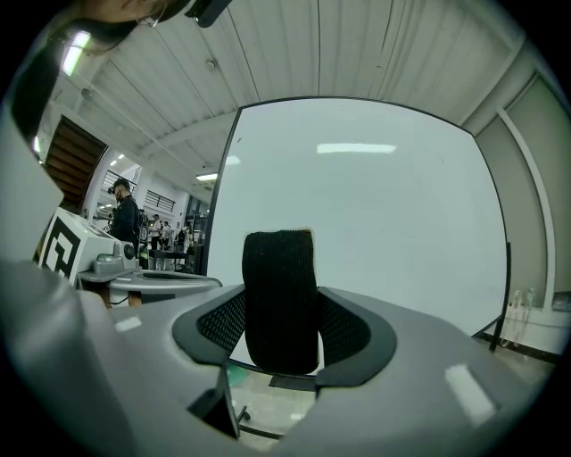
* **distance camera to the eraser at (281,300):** 8.3 centimetres
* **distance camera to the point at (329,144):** 32.2 centimetres
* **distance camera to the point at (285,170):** 32.7 centimetres
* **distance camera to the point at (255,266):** 8.9 centimetres
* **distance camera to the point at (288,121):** 36.1 centimetres
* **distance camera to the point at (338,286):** 25.5 centimetres
